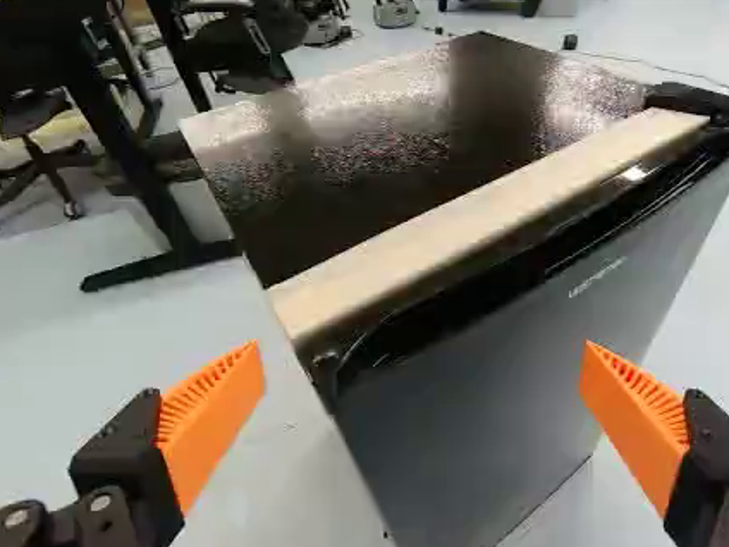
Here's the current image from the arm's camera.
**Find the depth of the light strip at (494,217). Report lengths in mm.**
It's about 294 mm away.

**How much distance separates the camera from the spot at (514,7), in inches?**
Close to 144.0 in.

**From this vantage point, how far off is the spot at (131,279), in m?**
The spot at (131,279) sits about 1.593 m away.

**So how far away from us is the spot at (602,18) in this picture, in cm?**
Roughly 313.8 cm from the viewpoint.

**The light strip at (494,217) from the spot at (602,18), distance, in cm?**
The distance is about 403.0 cm.

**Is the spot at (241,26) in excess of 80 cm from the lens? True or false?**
true

